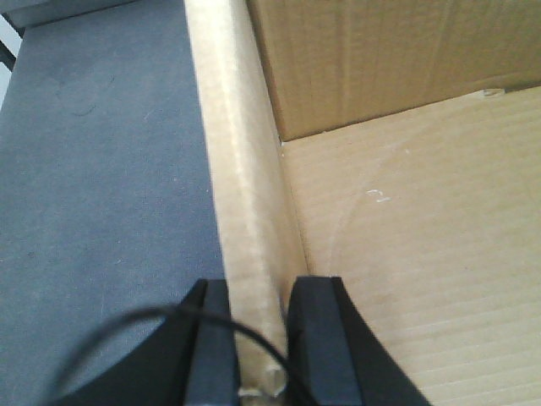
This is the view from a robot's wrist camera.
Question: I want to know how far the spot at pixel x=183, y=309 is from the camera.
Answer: 91 millimeters

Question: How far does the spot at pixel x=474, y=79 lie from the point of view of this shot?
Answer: 305 millimeters

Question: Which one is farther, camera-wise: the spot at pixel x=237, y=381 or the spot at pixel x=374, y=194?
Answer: The spot at pixel x=374, y=194

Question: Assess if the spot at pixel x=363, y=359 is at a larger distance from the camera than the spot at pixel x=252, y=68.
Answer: No

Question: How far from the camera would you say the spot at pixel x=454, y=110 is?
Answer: 320 millimeters

